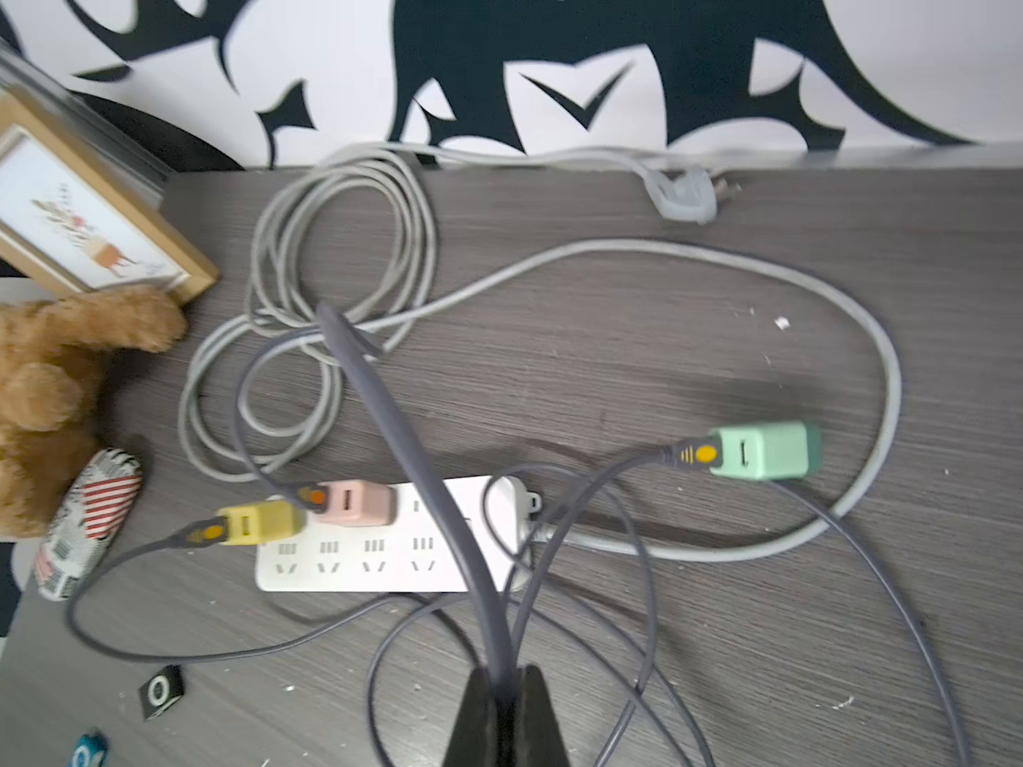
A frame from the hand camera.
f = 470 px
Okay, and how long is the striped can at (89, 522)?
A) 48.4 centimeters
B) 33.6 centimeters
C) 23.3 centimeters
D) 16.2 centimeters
D)

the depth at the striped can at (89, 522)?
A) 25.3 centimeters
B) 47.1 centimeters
B)

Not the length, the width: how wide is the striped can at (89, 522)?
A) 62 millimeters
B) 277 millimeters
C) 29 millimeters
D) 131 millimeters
A)

